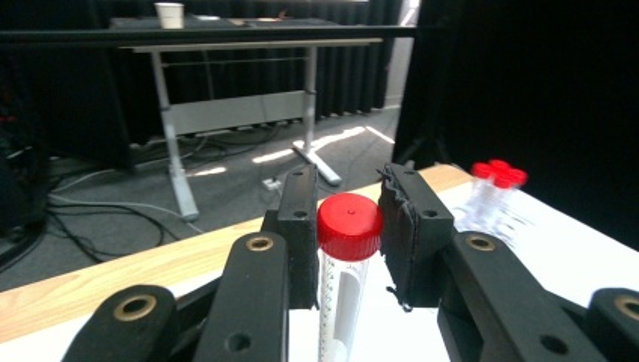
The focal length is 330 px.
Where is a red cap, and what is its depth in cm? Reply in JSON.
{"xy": [347, 227], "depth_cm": 8.8}
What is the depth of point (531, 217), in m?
0.523
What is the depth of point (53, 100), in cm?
147.3
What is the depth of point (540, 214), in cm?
53.1
